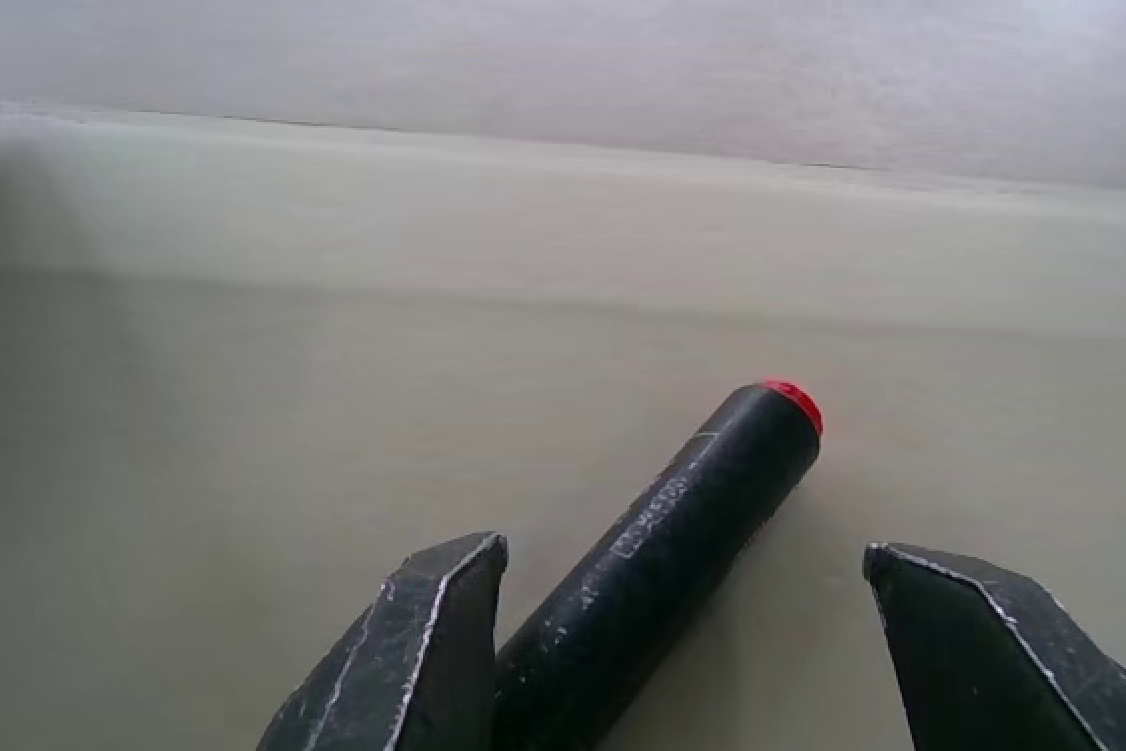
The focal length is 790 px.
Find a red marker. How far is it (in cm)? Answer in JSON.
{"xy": [659, 536], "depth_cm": 11.7}
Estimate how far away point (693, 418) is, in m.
0.144
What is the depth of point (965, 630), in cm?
7.9
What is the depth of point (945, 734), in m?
0.082
